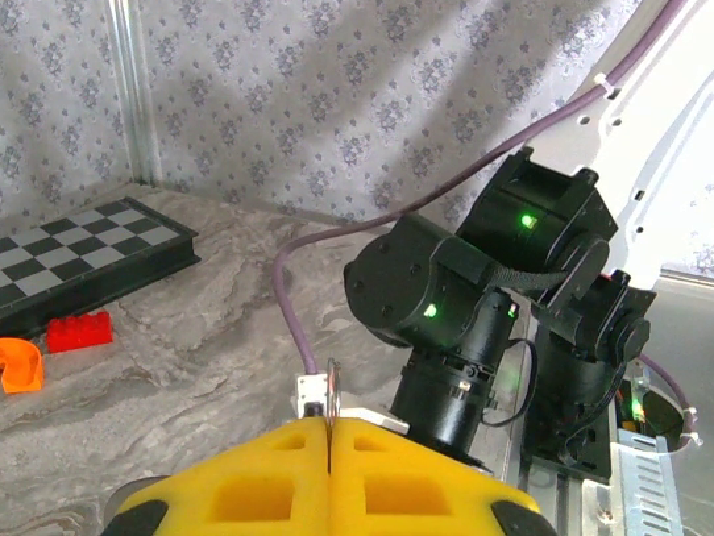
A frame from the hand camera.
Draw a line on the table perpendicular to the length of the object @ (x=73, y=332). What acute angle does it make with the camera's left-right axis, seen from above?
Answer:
67 deg
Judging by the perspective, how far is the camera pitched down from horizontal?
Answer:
31 deg
